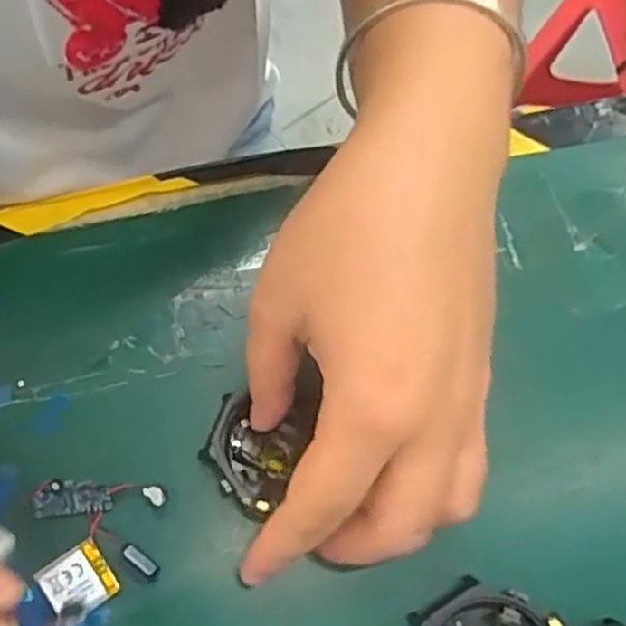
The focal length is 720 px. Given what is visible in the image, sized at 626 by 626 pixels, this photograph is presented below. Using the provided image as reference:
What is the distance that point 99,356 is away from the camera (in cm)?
29.2

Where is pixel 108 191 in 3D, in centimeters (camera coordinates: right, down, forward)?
(-8.7, -5.1, 30.0)

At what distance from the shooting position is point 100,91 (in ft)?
0.882

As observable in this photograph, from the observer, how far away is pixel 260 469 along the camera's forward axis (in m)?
0.260

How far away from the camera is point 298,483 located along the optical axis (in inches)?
8.53

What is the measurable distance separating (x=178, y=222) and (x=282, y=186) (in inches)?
1.83

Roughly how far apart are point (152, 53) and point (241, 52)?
0.115 m

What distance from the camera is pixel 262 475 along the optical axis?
0.259m

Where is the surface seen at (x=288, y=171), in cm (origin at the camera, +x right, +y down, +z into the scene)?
(-1.2, -5.8, 31.1)

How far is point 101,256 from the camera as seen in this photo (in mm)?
290

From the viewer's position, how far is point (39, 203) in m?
0.289

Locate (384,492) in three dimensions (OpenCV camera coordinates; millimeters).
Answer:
(21, 55, 220)

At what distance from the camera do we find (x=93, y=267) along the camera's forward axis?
11.37 inches

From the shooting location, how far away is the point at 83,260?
0.287 meters
